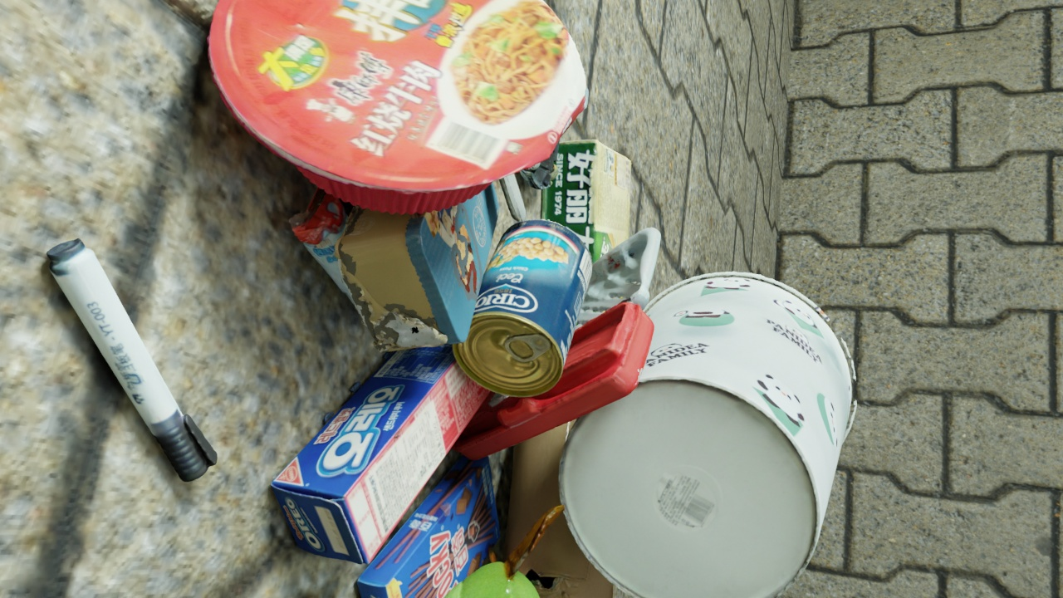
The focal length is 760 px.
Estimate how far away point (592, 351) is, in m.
0.581
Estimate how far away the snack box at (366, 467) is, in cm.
51.4
